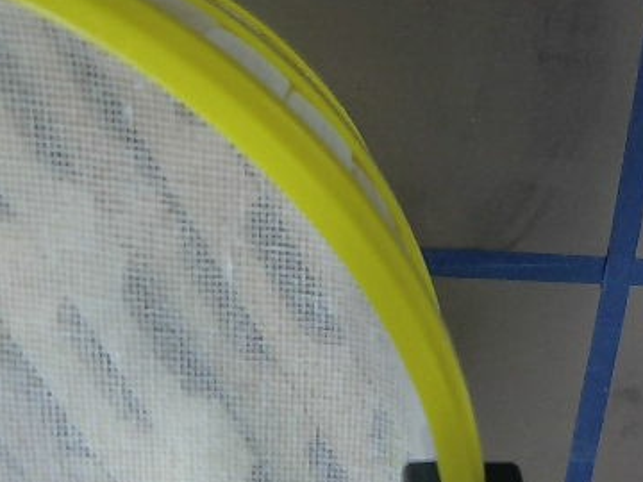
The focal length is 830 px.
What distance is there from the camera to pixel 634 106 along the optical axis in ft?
0.819

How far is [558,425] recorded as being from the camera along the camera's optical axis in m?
0.291

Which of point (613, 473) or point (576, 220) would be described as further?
point (613, 473)

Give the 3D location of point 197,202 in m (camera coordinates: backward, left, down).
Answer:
(-0.169, 0.025, -0.008)

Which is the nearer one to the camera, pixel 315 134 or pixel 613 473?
pixel 315 134

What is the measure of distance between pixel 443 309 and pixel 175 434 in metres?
0.113

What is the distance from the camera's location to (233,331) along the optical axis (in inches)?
7.07

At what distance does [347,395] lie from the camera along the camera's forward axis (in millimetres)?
178

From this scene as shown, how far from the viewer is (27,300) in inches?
7.16

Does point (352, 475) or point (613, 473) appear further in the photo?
point (613, 473)

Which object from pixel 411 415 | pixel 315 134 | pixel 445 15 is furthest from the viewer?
pixel 445 15

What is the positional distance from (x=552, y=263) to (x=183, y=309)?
0.454 ft

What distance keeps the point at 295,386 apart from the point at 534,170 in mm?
119

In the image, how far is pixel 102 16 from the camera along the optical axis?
4.94 inches

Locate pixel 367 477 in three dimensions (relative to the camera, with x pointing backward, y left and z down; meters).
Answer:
(-0.182, -0.010, 0.051)

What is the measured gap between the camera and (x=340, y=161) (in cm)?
13.6

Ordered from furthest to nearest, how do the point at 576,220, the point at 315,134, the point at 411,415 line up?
1. the point at 576,220
2. the point at 411,415
3. the point at 315,134

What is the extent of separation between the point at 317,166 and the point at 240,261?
0.048m

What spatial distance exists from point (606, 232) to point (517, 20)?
7.7cm

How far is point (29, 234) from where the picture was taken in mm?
176

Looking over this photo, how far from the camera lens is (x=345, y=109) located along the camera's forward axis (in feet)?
0.822

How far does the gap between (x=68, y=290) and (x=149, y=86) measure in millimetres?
49

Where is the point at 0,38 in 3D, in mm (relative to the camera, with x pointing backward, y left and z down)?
(-158, 59, -38)
